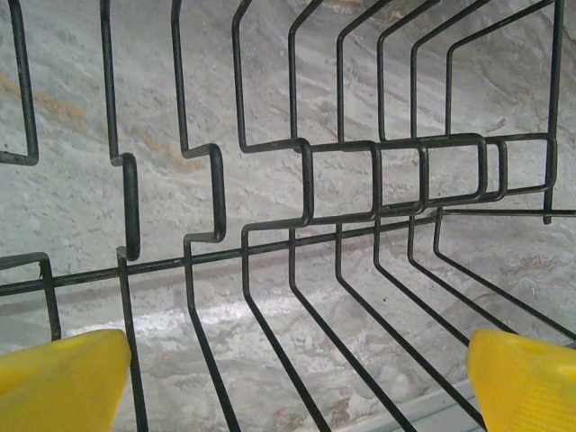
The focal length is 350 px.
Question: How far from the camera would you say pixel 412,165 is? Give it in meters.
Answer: around 0.23 m

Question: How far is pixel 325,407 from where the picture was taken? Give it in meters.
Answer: around 0.22 m

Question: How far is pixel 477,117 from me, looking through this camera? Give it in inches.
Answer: around 10 in

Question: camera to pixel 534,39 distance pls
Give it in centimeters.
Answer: around 27 cm

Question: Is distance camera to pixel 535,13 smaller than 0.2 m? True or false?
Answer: false

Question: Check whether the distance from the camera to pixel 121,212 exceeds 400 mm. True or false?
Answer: false

